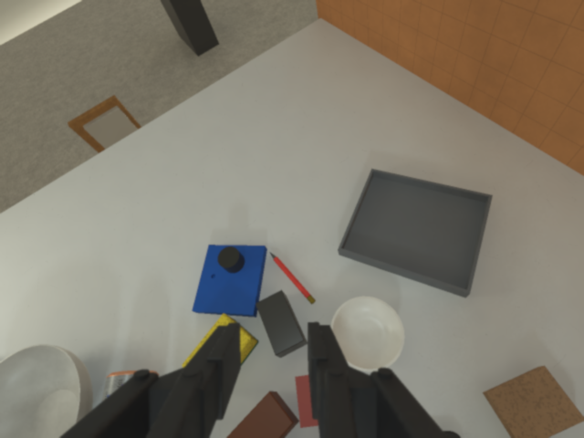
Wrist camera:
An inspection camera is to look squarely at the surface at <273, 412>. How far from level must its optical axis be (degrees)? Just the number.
90
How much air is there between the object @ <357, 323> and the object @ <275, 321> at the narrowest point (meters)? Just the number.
0.03
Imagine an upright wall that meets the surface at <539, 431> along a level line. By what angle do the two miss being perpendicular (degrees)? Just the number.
0
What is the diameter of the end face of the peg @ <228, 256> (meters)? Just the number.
0.04
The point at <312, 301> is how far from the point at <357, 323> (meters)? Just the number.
0.07
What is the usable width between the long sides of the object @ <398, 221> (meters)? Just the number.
0.15
